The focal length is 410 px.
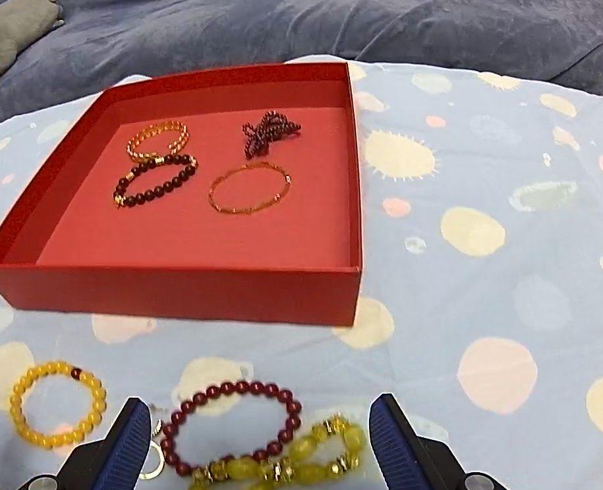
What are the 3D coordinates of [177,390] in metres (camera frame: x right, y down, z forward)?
(-0.065, 0.076, 0.200)

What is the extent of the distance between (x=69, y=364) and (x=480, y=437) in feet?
0.765

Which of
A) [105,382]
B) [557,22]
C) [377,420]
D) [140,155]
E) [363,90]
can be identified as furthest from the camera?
[557,22]

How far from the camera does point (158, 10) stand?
35.68 inches

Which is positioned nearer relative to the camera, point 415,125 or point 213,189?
point 213,189

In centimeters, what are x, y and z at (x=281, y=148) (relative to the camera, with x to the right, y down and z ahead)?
(-1.5, -8.1, 33.7)

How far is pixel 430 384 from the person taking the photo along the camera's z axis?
0.195 metres

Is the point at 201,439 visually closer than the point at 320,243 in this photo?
Yes

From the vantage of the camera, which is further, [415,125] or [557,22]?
[557,22]

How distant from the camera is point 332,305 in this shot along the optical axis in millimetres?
204

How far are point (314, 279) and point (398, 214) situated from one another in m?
0.113

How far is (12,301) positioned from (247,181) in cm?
19.7

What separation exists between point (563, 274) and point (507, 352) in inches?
3.24

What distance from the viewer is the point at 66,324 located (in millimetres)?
231

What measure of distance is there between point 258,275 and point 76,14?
1.388 metres

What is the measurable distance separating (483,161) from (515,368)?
0.610ft

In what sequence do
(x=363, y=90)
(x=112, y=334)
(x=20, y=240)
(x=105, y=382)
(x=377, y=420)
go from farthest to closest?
(x=363, y=90)
(x=20, y=240)
(x=112, y=334)
(x=105, y=382)
(x=377, y=420)

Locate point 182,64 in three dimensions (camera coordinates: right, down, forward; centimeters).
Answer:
(-24.9, -40.4, 81.4)

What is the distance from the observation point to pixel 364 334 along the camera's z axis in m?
0.217

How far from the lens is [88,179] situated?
33.6 cm

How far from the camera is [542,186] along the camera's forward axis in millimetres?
295

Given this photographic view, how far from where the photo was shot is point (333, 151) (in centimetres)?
32.9

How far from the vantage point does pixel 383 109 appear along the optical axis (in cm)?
37.2
